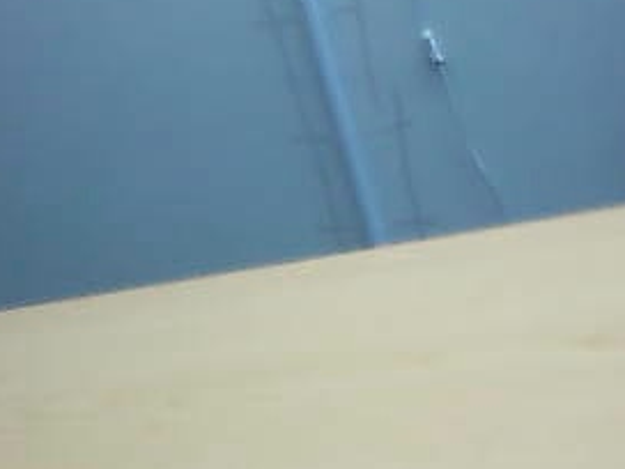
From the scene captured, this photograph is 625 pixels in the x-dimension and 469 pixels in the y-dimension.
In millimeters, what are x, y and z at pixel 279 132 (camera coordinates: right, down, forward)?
(-70, -215, 2197)

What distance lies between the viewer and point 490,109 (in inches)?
81.59

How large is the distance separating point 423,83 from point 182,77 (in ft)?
1.657

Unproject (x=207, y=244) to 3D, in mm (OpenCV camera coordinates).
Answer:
(-235, 23, 2349)

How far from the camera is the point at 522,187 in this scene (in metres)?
2.123

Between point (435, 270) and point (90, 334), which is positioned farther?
point (90, 334)

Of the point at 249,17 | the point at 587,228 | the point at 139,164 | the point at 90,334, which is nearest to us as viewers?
the point at 587,228

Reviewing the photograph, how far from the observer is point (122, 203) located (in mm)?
2353

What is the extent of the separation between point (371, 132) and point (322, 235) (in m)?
0.265

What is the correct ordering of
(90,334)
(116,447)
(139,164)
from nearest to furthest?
(116,447) < (90,334) < (139,164)

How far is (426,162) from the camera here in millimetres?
2150

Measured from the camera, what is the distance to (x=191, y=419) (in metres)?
0.623

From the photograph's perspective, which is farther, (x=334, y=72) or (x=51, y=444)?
(x=334, y=72)

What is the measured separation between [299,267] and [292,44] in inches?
53.29

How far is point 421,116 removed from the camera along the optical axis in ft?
6.929

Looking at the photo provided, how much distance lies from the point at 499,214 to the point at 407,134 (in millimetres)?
255

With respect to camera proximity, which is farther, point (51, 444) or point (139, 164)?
point (139, 164)

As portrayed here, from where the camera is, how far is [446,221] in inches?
86.37

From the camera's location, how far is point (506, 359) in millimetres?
584

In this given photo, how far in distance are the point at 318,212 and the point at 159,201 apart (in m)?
0.362

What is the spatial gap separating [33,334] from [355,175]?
54.80 inches

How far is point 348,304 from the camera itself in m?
0.720

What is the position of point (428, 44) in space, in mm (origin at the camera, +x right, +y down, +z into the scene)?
(227, -371, 2047)
